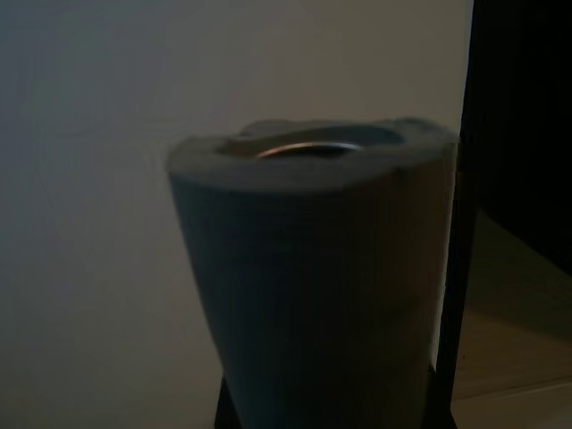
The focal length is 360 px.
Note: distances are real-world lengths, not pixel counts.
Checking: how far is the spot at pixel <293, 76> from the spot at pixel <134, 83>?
0.145 metres
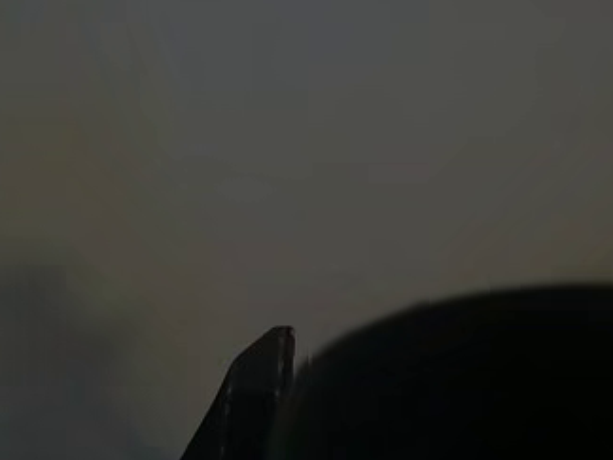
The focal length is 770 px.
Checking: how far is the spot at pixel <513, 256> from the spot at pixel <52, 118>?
0.285 metres
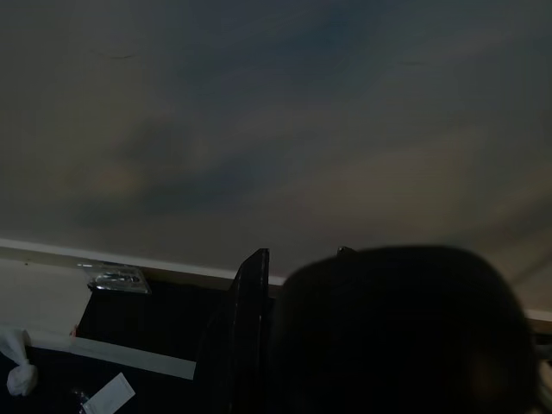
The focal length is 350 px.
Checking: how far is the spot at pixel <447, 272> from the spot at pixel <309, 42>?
0.201 metres
